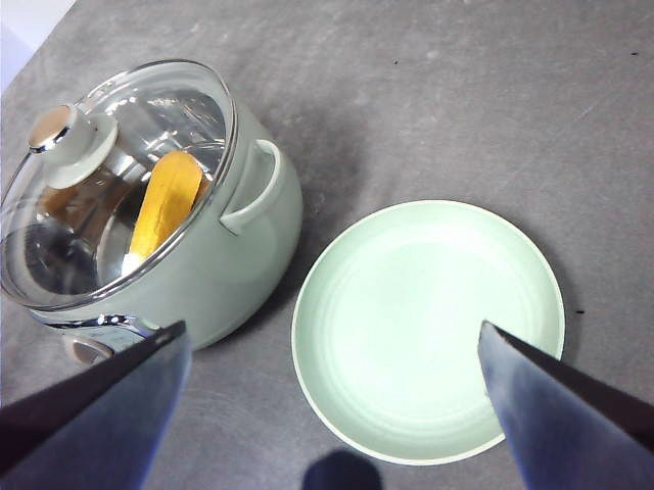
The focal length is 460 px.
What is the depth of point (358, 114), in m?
0.498
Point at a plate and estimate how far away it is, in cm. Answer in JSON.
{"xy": [429, 327], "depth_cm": 35.5}
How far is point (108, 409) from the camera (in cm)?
9.0
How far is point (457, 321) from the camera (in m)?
0.349
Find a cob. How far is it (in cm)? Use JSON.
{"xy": [167, 204], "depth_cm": 41.8}
